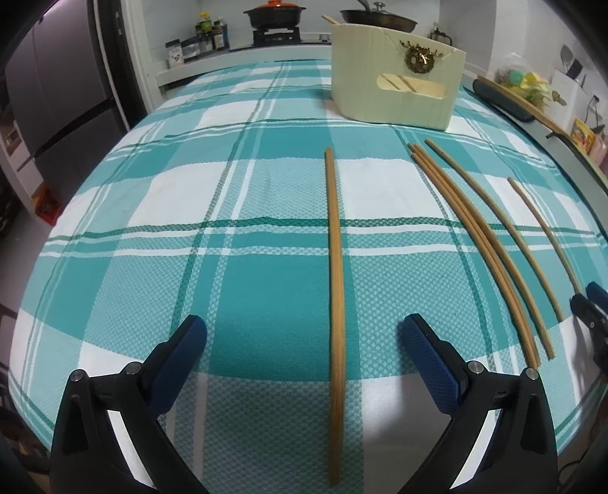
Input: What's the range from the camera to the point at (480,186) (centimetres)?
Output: 17.6 centimetres or so.
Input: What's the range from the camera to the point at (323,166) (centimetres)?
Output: 18.7 centimetres or so.
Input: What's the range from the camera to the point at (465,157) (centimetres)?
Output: 20.6 centimetres or so.
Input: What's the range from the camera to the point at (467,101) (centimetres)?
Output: 37.8 centimetres or so.
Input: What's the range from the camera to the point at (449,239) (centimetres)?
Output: 13.7 centimetres or so.
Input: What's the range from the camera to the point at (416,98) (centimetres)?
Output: 21.3 centimetres or so.
